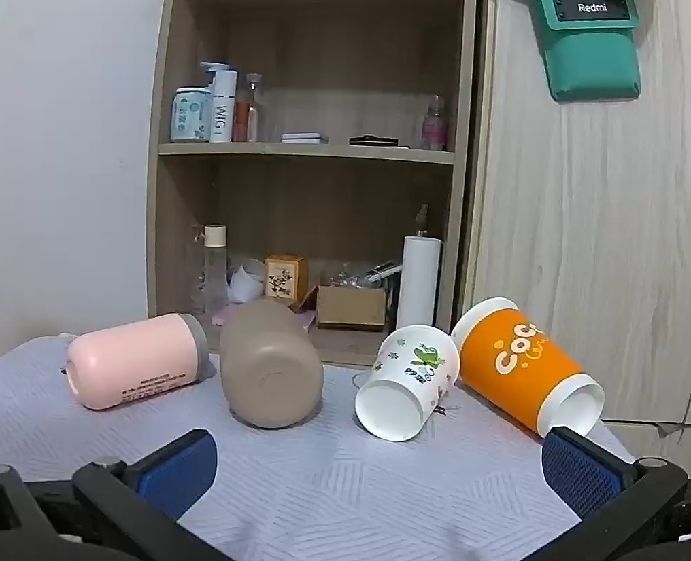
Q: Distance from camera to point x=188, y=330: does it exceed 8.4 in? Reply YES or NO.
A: YES.
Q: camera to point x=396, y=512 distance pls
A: 27 cm.
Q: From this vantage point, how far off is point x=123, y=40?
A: 108 cm.
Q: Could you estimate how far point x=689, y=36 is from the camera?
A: 54 cm.
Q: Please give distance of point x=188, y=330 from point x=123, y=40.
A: 103 cm.
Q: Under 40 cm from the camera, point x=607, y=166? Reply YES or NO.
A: NO.
